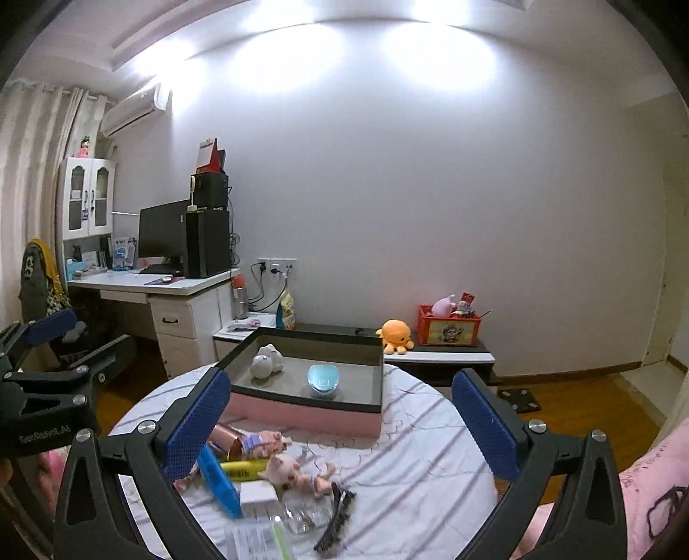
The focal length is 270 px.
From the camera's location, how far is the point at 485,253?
1361 mm

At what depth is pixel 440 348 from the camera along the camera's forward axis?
1266 mm

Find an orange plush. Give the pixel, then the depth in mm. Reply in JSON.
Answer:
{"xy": [394, 334], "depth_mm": 1241}

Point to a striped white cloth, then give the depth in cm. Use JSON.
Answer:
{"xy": [422, 465], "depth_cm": 27.2}

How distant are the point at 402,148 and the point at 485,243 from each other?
0.713 m

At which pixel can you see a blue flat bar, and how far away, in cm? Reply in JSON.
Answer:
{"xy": [217, 480], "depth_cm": 21.4}

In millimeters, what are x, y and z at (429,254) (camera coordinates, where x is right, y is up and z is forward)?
(506, 226, 1410)

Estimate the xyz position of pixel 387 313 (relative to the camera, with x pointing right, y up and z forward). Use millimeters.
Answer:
(285, -104, 1523)

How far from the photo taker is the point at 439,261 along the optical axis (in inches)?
55.54

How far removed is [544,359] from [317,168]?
1991mm

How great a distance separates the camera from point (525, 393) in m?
1.368

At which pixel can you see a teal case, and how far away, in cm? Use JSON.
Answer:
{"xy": [324, 379], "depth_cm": 42.3}

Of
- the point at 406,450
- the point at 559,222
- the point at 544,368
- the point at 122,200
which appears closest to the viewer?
the point at 406,450

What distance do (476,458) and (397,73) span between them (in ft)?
5.911

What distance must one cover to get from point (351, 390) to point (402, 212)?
3.810 feet

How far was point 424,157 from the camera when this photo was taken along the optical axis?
1.282 metres

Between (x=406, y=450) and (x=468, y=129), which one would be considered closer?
(x=406, y=450)

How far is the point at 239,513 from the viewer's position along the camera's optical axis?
0.615ft

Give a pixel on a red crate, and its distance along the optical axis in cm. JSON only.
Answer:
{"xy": [448, 329], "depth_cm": 127.9}

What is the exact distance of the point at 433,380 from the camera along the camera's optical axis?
3.862 ft

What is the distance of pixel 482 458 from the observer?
0.268 meters

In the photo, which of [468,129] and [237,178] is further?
[237,178]
